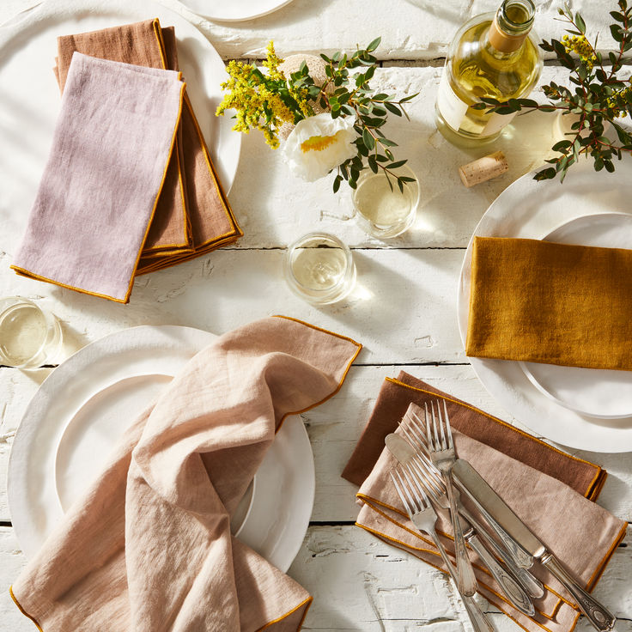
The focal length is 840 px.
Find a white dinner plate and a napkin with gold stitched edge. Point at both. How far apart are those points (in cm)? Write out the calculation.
White dinner plate: at (97, 426), depth ≈ 80.3 cm
Napkin with gold stitched edge: at (482, 433), depth ≈ 79.0 cm
Gap across the image ≈ 36.6 cm
Depth gap = 80.3 − 79.0 = 1.3 cm
Straight-line distance = √(gap across the image² + depth gap²) = √(36.6² + 1.3²) = 36.6 cm
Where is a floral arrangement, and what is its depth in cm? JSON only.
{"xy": [319, 113], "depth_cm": 73.1}
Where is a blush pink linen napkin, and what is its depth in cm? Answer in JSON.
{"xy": [102, 176], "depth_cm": 78.7}
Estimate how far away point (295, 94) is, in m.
0.689
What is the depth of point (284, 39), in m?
0.825
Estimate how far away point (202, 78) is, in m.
0.808
